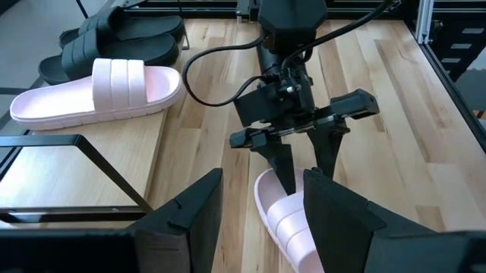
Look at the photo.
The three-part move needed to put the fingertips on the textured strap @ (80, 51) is 280 mm to the left, 53 mm up and 324 mm forward.
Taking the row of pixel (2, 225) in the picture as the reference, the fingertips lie above it.
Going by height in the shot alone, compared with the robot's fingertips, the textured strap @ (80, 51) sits higher.
